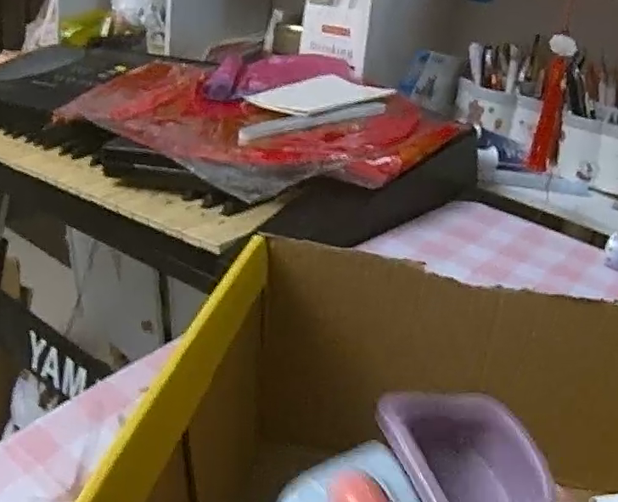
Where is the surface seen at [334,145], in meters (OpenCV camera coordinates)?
(0.022, -0.098, 0.583)

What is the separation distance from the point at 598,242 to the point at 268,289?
511 millimetres

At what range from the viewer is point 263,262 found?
10.80 inches

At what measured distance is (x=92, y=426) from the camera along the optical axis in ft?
1.076

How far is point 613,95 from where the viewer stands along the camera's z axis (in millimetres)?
722

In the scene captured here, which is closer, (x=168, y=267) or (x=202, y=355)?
(x=202, y=355)

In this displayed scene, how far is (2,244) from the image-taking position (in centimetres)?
115.9

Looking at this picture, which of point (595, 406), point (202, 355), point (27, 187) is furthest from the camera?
point (27, 187)

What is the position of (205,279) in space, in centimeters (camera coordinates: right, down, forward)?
(-8.4, 2.2, 51.0)

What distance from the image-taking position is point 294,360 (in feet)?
0.962

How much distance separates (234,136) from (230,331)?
0.394 m

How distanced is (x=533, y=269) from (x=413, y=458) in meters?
0.459

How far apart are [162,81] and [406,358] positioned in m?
0.605

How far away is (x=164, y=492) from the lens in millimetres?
187

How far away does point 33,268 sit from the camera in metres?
1.991

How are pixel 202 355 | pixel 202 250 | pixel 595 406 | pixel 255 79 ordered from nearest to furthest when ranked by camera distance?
pixel 202 355, pixel 595 406, pixel 202 250, pixel 255 79

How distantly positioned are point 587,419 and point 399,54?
0.643 metres

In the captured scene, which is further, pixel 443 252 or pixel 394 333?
pixel 443 252

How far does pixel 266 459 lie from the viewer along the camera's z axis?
308mm

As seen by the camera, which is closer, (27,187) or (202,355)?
(202,355)

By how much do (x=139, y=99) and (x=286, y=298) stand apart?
1.666ft

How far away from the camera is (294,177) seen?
0.519m

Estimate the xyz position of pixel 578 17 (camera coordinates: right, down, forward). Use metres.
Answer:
(0.362, -0.345, 0.798)
